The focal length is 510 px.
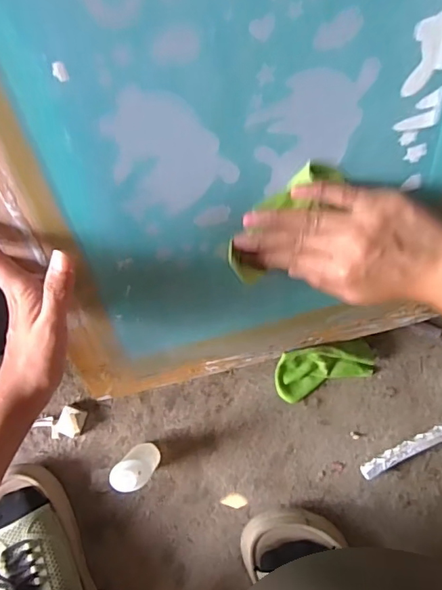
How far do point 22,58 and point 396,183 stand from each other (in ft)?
0.869

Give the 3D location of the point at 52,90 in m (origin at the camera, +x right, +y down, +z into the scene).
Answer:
(-0.095, -0.111, 0.301)

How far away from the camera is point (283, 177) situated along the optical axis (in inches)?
15.11

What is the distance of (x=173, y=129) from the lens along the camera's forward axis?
0.337 m

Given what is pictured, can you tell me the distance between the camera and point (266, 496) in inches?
20.95

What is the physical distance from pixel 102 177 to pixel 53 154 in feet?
0.113

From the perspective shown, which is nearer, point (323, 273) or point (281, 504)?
point (323, 273)

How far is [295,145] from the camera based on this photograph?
368 mm

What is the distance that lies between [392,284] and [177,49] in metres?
0.216

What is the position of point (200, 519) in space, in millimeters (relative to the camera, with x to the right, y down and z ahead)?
(-23, 246, 528)

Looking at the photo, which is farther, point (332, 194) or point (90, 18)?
point (332, 194)

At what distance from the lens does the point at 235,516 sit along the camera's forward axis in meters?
0.527

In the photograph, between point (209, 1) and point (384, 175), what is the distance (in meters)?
0.177

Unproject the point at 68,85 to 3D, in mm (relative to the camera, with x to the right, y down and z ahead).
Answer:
(-86, -113, 301)

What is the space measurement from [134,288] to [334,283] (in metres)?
0.155

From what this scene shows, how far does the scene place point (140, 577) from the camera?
0.515 meters

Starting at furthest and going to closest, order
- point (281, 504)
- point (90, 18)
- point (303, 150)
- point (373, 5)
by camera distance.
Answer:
point (281, 504) > point (303, 150) > point (373, 5) > point (90, 18)

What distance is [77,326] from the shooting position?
0.429 metres

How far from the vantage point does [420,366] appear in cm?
55.3

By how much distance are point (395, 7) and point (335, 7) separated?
0.111 feet

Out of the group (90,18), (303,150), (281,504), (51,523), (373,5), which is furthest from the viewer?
(281,504)

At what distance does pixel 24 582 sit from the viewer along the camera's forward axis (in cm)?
44.4

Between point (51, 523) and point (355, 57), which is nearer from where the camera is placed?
point (355, 57)
